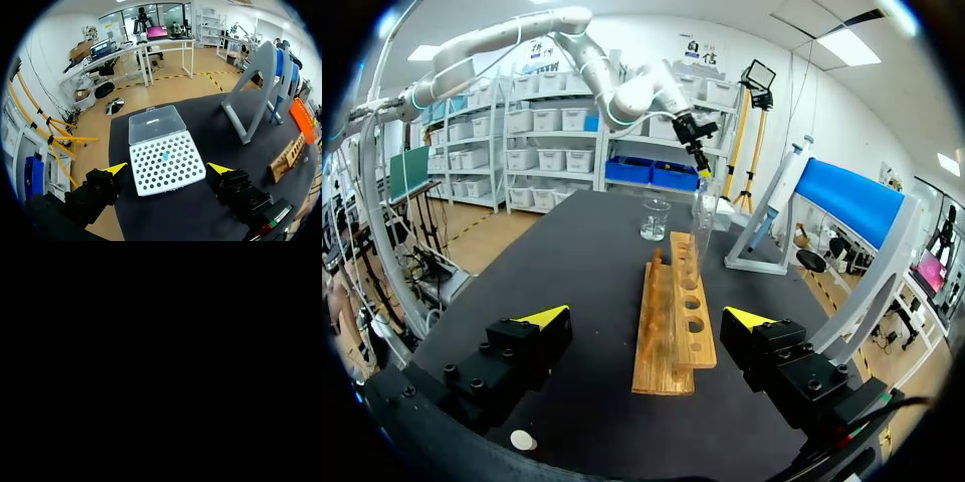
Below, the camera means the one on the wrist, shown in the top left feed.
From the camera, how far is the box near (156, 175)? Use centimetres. ~17.4 centimetres.
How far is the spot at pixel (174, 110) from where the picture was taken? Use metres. ~0.295 metres.
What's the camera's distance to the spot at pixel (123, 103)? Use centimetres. ~153.2 centimetres.
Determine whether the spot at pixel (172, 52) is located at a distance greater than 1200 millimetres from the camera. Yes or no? Yes.
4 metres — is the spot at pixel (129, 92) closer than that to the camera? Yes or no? Yes.
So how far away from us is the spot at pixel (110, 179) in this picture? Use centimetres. ~7.2 centimetres.
